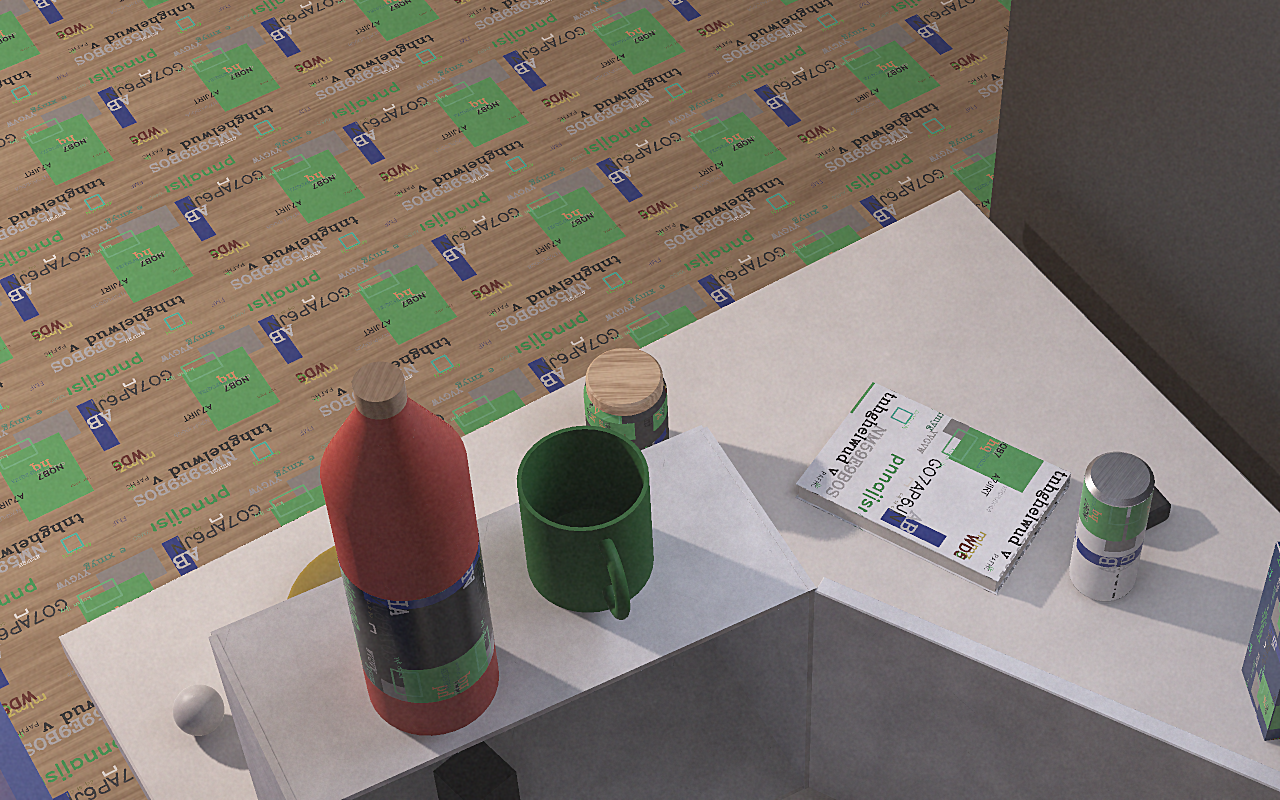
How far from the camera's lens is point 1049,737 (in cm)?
169.0

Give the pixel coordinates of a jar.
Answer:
(628,396)

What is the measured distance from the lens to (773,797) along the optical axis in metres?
1.903

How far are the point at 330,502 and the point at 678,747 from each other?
540mm

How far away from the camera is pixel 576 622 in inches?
66.90

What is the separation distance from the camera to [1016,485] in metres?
2.062

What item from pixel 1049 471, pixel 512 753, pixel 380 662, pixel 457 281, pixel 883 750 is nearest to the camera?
pixel 380 662

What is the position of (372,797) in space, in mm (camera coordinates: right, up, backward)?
(-204, -303, -1916)

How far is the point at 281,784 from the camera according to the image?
162.8 centimetres

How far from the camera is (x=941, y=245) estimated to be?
2.259 meters

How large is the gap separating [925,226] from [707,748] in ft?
1.913

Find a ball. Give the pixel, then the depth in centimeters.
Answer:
[198, 710], 193.5 centimeters

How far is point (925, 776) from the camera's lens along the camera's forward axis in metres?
1.810

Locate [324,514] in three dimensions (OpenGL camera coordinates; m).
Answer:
(-0.263, -0.095, -2.094)

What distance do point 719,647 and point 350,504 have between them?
578 mm

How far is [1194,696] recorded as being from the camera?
1.951 metres

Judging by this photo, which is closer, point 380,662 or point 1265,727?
point 380,662

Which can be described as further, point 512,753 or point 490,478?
point 490,478

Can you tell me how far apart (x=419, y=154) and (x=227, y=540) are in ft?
2.151
